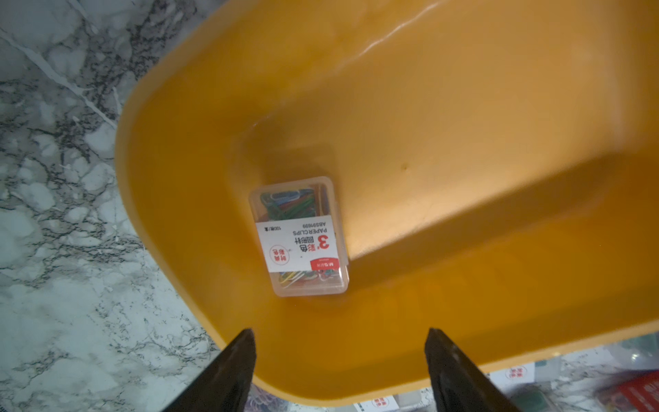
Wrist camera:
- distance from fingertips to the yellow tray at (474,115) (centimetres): 12.6
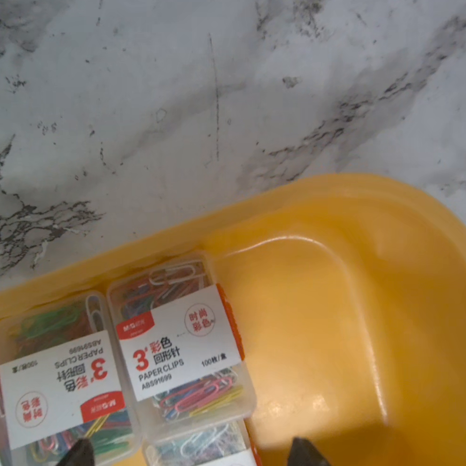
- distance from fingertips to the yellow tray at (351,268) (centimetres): 10.7
